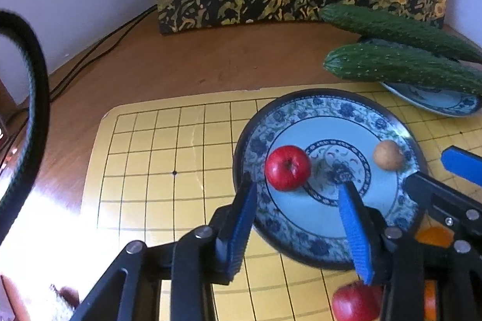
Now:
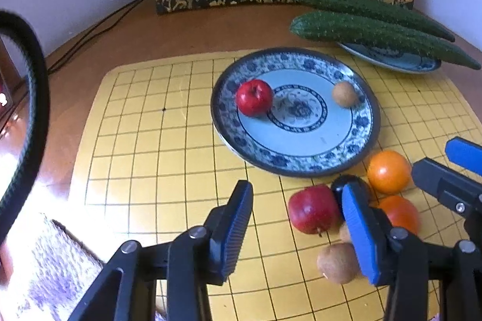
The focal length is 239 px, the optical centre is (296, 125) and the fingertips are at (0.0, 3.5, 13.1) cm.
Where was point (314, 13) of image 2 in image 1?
[353, 46]
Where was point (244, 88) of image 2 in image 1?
[275, 159]
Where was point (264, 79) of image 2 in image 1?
[298, 142]
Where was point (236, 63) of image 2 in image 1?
[261, 114]
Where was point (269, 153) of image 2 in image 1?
[307, 238]
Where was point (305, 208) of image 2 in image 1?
[351, 305]
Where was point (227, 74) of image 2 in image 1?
[251, 130]
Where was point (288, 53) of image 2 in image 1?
[321, 96]
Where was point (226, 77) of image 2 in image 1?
[249, 134]
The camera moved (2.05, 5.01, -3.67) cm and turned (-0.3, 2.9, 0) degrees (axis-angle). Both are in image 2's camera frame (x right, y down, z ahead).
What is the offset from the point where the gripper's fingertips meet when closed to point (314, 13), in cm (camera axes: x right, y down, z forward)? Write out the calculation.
Same point in image 1: (353, 46)
Lens distortion: too large to triangulate
Depth by eye ≈ 23.1 cm
Right of the camera ≈ 1.9 cm
Down from the camera ≈ -11.8 cm
Offset = (right, down, depth) − fingertips = (1.9, -11.8, 23.1) − (0.0, 3.5, 13.1) = (1.9, -15.3, 10.0) cm
Is that point where the fingertips would close? no
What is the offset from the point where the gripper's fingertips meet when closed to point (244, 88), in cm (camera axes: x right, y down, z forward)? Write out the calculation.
Same point in image 1: (275, 159)
Lens distortion: small
With the camera's turn undone = (275, 159) rotated by (0.3, -2.9, 0) degrees = (263, 158)
Disparity in y = 158 − 88 = 70 px
Pixels from centre = 158 − 125 = 33 px
Depth = (focal length × move down − pixels from centre × move ahead) / disparity = (239 × 5.01 − 33 × (-3.67)) / 70 = (1197.39 − (-121.11)) / 70 = 1318.5 / 70 = 18.8 cm
Right of the camera = (x − centre x) × depth / focal length = (244 − 296) × 18.8 / 239 = -4.1 cm
Down from the camera = (y − centre y) × depth / focal length = (88 − 125) × 18.8 / 239 = -2.9 cm
Offset = (right, down, depth) − fingertips = (-4.1, -2.9, 18.8) − (0.0, 3.5, 13.1) = (-4.1, -6.4, 5.7) cm
Is that point where the fingertips would close? no
